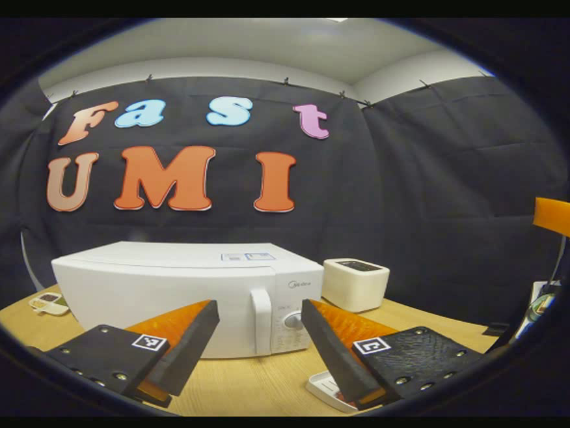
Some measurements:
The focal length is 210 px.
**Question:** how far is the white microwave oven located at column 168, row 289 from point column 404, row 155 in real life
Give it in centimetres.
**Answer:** Roughly 107.1 centimetres.

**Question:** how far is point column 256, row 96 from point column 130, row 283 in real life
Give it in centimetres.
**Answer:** Roughly 98.5 centimetres.

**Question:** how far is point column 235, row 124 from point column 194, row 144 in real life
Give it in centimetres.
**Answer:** Roughly 20.1 centimetres.

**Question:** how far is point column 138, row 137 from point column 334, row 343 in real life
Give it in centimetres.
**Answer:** Roughly 93.4 centimetres.

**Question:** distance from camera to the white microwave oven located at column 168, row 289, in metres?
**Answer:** It's roughly 0.197 metres from the lens.

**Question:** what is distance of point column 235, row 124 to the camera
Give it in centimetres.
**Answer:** Point column 235, row 124 sits about 78.5 centimetres away.

